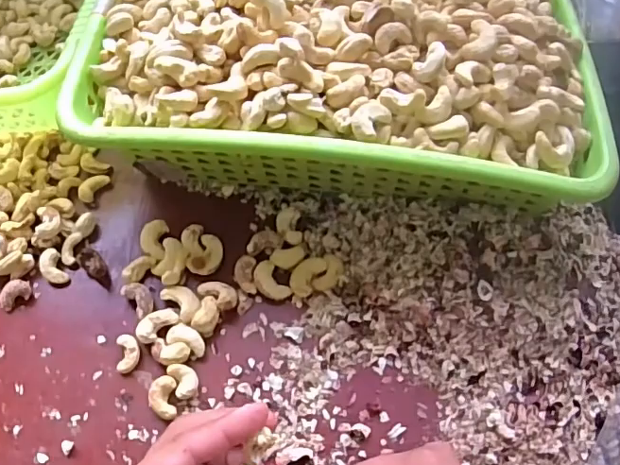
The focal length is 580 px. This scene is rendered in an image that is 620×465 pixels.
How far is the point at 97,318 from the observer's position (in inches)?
14.55

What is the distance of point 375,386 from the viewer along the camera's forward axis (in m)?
0.348

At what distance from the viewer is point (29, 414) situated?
13.20 inches

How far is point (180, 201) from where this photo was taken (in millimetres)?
415
